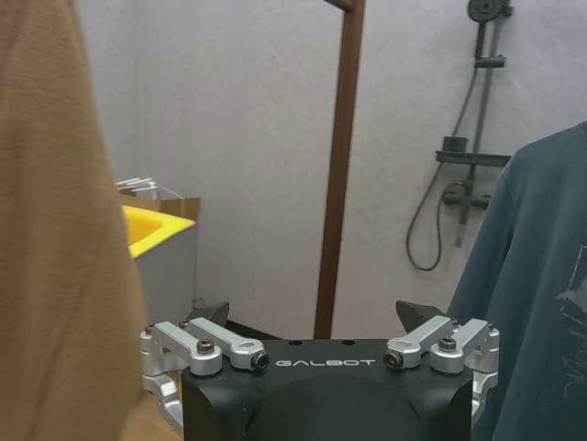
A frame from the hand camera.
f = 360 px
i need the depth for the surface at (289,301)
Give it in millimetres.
Around 1879 millimetres
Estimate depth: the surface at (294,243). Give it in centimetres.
Around 182.4 centimetres
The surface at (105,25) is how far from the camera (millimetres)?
Around 1825 millimetres
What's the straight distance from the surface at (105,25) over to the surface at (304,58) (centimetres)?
Around 104.5 centimetres
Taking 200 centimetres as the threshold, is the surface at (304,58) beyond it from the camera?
No
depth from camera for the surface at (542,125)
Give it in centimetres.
Around 135.5 centimetres
